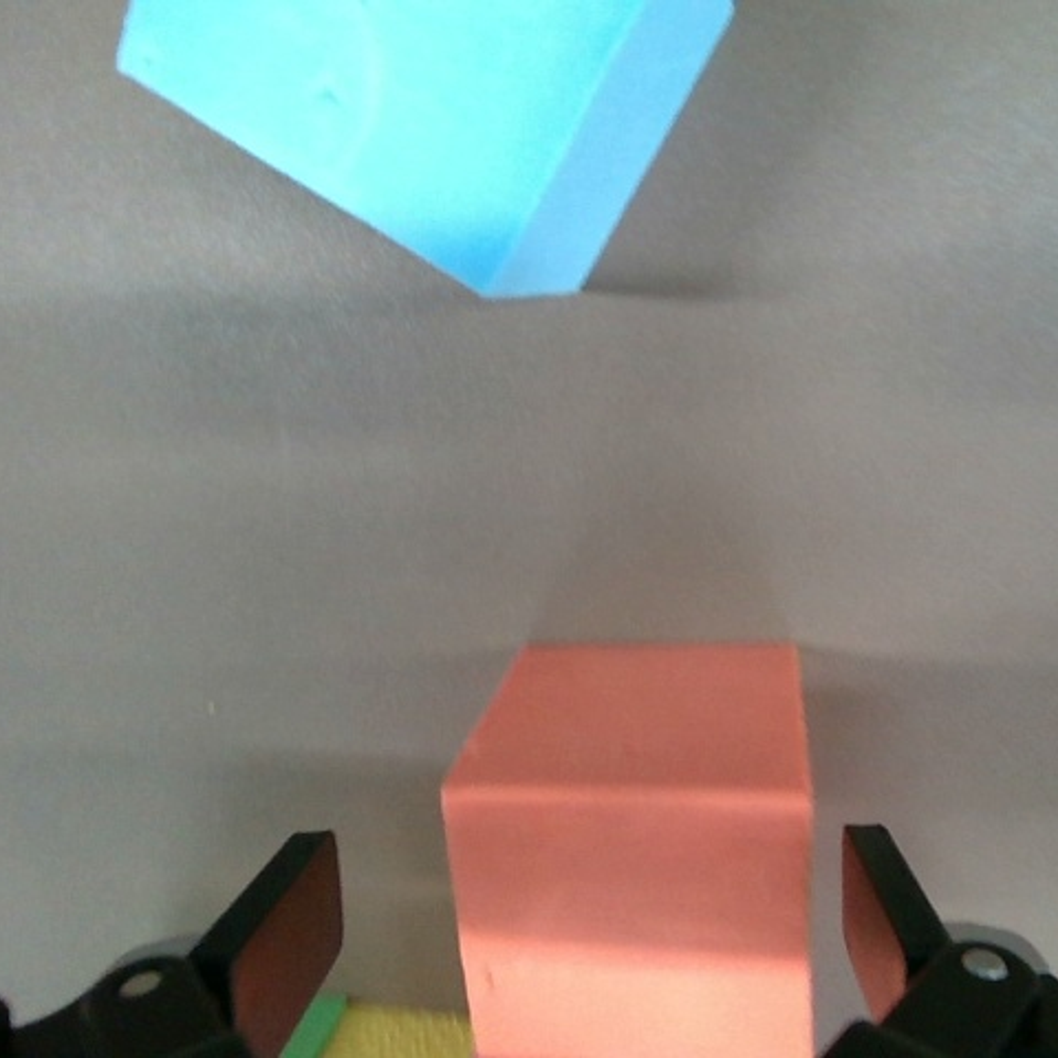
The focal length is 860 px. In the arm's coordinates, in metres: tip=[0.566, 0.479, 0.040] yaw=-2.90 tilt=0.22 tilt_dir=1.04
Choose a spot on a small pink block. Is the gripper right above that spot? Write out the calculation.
Small pink block: at (631, 803)
Going straight down, the gripper lands at: (592, 842)
Gap right in the picture ≈ 0.012 m
Gap up in the picture ≈ 0.024 m
Picture right, in the arm's axes = (cos(yaw), sin(yaw)) = (cos(-2.90), sin(-2.90)) = (-0.971, -0.239)
Picture up, in the arm's axes = (-sin(yaw), cos(yaw)) = (0.239, -0.971)
Move = gap right · picture right + gap up · picture up = 0.012 · (-0.971, -0.239) + 0.024 · (0.239, -0.971) = (-0.006, -0.026) m
Goal = tip + move = (0.566, 0.479) + (-0.006, -0.026) = (0.560, 0.453) m
Length of the move = √((-0.006)² + (-0.026)²) = 0.027 m
Lined up (within 0.02 m)? 0.027 ≥ 0.02, so no
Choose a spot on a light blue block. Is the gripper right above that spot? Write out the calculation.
Light blue block: at (490, 131)
Going straight down, the gripper lands at: (592, 842)
Gap right in the picture ≈ -0.006 m
Gap up in the picture ≈ 0.122 m
Picture right, in the arm's axes = (cos(yaw), sin(yaw)) = (cos(-2.90), sin(-2.90)) = (-0.971, -0.239)
Picture up, in the arm's axes = (-sin(yaw), cos(yaw)) = (0.239, -0.971)
Move = gap right · picture right + gap up · picture up = -0.006 · (-0.971, -0.239) + 0.122 · (0.239, -0.971) = (0.035, -0.117) m
Goal = tip + move = (0.566, 0.479) + (0.035, -0.117) = (0.601, 0.362) m
Length of the move = √(0.035² + (-0.117)²) = 0.122 m
Lined up (within 0.02 m)? 0.122 ≥ 0.02, so no
